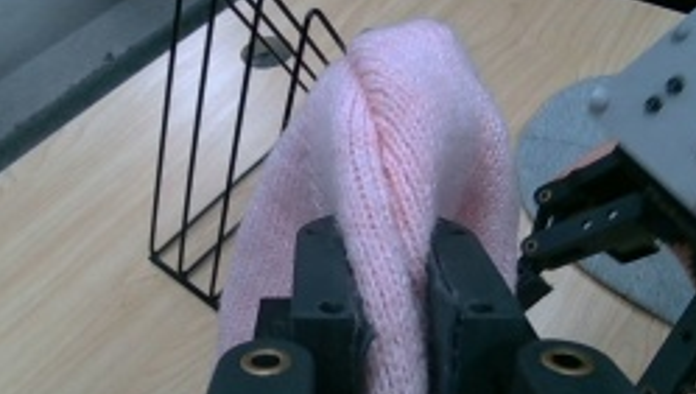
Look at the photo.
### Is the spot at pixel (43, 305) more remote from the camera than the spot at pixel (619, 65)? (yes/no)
No.

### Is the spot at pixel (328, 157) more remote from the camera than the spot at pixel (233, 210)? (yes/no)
No.

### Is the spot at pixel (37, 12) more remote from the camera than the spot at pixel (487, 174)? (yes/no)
Yes.

